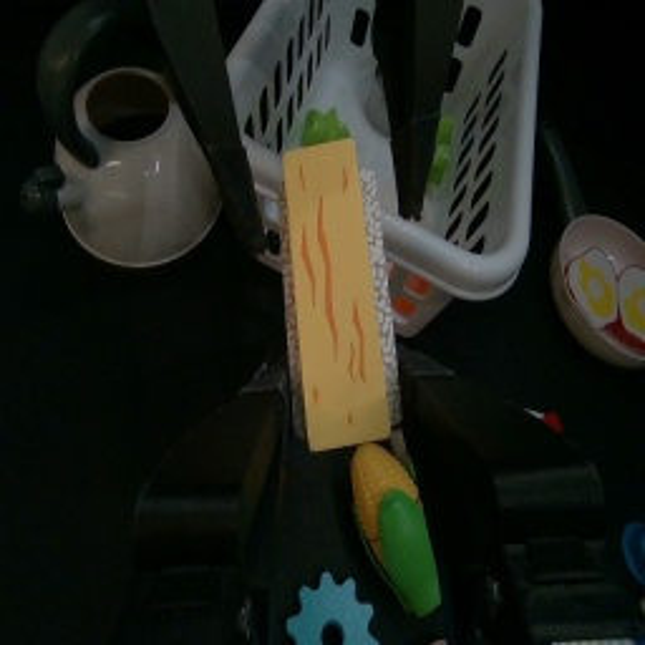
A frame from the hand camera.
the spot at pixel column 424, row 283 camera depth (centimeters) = 21.4
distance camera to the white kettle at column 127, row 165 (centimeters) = 23.3
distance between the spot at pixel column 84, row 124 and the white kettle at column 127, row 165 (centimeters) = 2.7
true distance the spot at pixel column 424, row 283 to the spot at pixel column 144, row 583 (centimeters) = 17.5
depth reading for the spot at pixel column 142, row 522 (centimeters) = 7.0
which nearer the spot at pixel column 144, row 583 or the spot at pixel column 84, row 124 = spot at pixel column 144, row 583
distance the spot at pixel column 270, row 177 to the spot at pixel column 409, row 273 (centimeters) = 8.1
